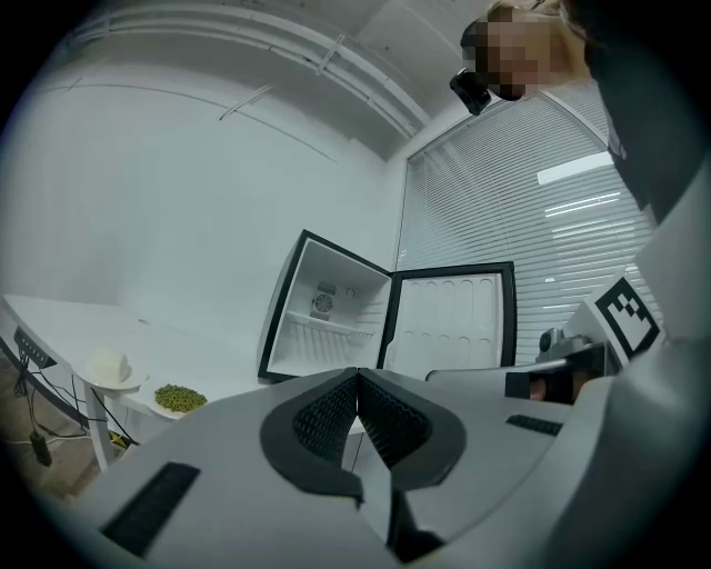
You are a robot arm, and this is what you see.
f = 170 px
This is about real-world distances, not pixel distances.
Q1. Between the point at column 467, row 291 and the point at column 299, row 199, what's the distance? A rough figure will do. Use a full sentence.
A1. The point at column 467, row 291 and the point at column 299, row 199 are 100cm apart.

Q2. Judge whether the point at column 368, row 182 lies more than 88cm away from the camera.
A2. Yes.

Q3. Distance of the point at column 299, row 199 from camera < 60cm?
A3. No.

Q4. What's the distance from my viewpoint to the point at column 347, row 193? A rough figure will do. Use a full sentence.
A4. From the lens, the point at column 347, row 193 is about 114cm away.

